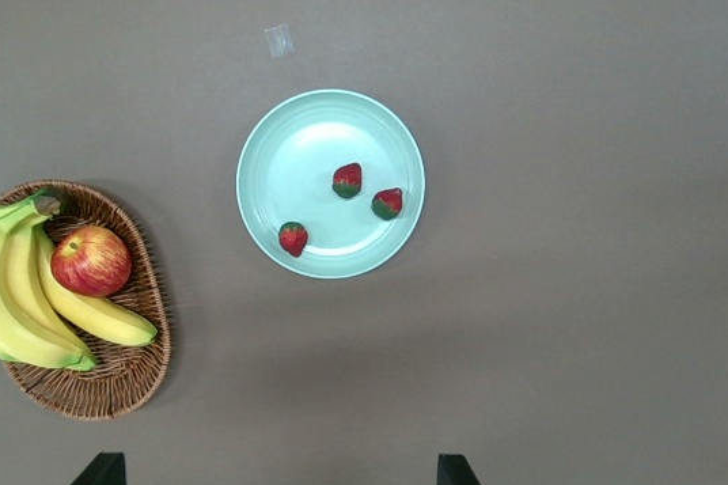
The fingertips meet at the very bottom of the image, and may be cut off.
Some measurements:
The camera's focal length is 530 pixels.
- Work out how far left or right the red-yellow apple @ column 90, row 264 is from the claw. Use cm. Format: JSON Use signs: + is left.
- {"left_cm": 22.3}
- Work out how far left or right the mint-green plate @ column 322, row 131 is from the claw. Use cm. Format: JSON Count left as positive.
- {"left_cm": -1.6}
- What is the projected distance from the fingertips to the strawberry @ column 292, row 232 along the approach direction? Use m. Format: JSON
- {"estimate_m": 0.403}
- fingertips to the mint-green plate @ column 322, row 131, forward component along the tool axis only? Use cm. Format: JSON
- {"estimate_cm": 41.5}
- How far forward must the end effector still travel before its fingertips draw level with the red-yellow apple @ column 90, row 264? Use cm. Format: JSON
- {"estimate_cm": 37.9}
